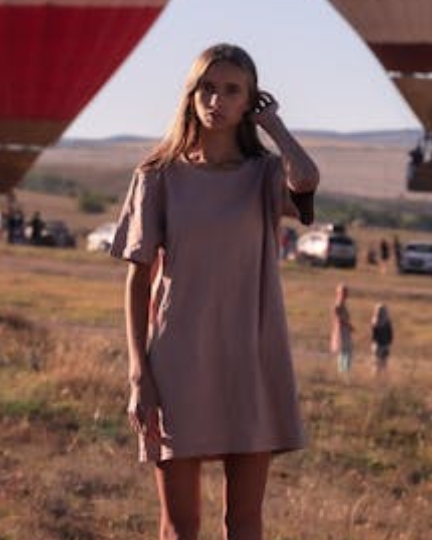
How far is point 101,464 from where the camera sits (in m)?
13.4

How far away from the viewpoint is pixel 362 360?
31979 mm

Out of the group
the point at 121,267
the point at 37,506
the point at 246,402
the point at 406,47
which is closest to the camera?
the point at 246,402

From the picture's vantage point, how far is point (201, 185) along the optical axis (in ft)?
24.4

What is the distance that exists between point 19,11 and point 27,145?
326 centimetres

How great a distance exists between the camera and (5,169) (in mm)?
41072

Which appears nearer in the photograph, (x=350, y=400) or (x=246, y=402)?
(x=246, y=402)

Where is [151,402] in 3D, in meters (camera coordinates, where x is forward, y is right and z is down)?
(7.44, -0.21, 0.44)

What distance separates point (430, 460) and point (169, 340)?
354 inches

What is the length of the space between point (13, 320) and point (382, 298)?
965 inches

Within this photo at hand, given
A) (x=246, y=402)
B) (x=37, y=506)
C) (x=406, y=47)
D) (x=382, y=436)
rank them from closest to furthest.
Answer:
(x=246, y=402) < (x=37, y=506) < (x=382, y=436) < (x=406, y=47)

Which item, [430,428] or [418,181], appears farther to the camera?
[418,181]

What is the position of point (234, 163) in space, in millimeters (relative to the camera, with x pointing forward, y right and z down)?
(7561, 61, -362)

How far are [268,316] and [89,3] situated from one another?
31427 millimetres

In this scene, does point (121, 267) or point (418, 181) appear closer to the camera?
point (418, 181)

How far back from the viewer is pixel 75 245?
7457cm

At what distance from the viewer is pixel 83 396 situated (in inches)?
688

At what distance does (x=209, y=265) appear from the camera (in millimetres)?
7399

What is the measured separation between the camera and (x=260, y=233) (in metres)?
7.44

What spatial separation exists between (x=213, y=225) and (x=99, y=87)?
33.3 meters

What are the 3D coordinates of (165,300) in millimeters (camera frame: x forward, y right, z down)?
(7452, -168, 100)

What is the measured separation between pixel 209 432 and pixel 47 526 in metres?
3.79

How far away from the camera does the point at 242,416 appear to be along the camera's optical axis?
292 inches
